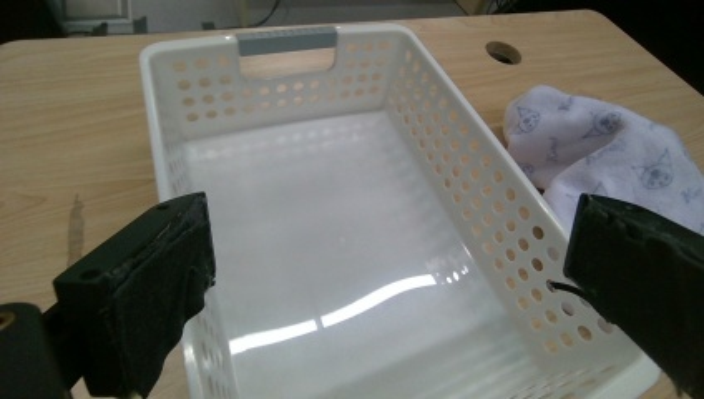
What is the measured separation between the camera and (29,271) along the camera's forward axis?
8.97 inches

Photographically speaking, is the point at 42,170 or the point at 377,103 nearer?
the point at 42,170

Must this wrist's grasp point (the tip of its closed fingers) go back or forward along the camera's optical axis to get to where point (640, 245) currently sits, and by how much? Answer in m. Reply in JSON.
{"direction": "back", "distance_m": 0.044}

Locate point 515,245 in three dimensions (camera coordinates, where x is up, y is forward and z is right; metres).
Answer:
(-0.031, 0.242, 0.110)

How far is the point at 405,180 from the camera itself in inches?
12.49

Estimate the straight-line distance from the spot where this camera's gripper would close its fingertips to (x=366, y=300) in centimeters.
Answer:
15.1

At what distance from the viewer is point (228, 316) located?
0.23 meters

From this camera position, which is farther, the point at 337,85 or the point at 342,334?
the point at 337,85

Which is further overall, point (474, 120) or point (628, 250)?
point (474, 120)

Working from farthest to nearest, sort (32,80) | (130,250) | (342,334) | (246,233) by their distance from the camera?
(32,80) → (246,233) → (342,334) → (130,250)

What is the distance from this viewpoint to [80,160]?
27.8 centimetres

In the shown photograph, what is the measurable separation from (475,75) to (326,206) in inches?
10.56

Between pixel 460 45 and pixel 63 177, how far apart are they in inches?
17.50

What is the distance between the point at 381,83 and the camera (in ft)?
1.12

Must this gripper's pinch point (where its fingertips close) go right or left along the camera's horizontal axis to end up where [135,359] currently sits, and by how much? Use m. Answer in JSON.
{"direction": "left", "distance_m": 0.046}

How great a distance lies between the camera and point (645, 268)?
0.07m

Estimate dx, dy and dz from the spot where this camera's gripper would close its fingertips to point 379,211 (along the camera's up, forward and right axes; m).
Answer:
(-0.002, 0.181, 0.013)

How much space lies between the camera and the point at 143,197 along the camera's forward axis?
0.886ft

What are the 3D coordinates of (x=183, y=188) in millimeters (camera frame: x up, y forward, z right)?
(7, 232, -109)

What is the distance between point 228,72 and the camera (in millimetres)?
274

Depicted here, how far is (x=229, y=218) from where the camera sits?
10.63 inches

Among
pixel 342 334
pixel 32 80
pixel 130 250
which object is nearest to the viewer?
pixel 130 250

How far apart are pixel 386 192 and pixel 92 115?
0.26 metres

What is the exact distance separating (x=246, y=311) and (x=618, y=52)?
61.2cm

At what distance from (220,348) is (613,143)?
0.984 ft

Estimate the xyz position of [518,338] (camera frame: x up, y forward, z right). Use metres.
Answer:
(-0.097, 0.252, 0.117)

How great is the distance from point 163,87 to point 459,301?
0.865 feet
